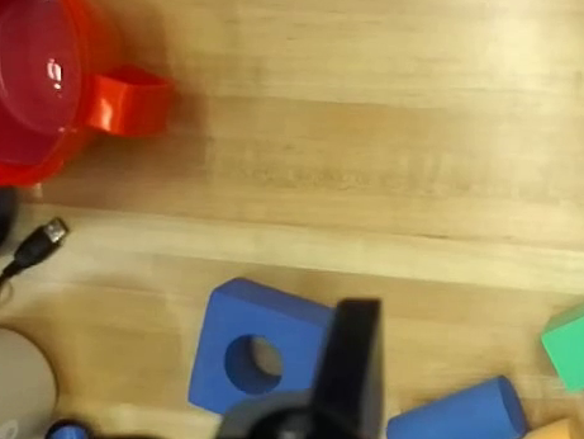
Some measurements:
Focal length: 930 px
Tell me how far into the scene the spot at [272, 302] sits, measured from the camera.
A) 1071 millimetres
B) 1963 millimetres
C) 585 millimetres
C
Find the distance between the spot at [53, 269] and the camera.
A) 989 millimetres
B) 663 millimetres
B
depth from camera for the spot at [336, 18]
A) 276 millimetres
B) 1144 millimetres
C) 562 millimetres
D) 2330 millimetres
C
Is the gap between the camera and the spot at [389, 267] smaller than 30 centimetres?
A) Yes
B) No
B
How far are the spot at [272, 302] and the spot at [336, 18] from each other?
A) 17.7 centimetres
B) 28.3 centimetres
A
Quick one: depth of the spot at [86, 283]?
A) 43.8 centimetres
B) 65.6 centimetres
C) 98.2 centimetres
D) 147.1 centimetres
B
